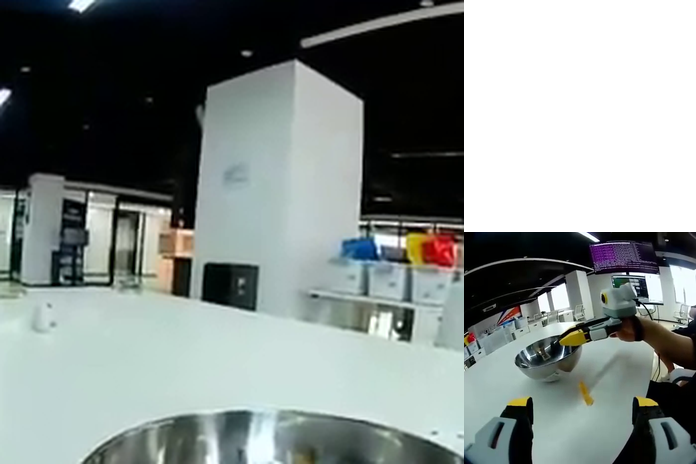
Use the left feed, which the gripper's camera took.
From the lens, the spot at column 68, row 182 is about 5.886m away.
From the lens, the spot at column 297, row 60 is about 3.159m away.
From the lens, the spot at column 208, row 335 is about 0.972m away.
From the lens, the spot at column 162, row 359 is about 0.708m away.
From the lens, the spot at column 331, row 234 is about 3.207m away.
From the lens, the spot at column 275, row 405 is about 0.508m away.
